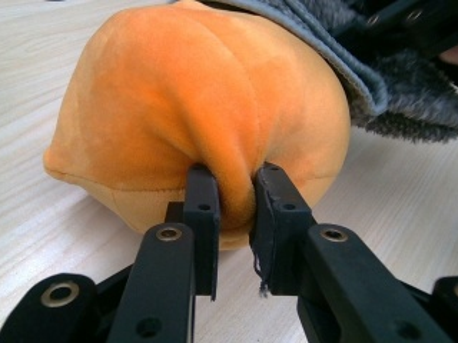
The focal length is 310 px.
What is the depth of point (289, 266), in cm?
7.9
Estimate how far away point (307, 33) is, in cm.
13.5
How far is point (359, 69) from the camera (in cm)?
14.9
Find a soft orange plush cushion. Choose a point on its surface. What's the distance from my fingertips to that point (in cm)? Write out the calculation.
Where the fingertips would meet: pixel (232, 192), depth ≈ 11.4 cm
Soft orange plush cushion: pixel (201, 87), depth ≈ 8.9 cm
Forward = object depth - fingertip depth = 8.9 - 11.4 = -2.5 cm
Right of the fingertips ≈ -1.1 cm
Down from the fingertips ≈ -3.1 cm
Straight-line distance = √(forward² + right² + down²) = √((-2.5)² + (-1.1)² + (-3.1)²) = 4.1 cm
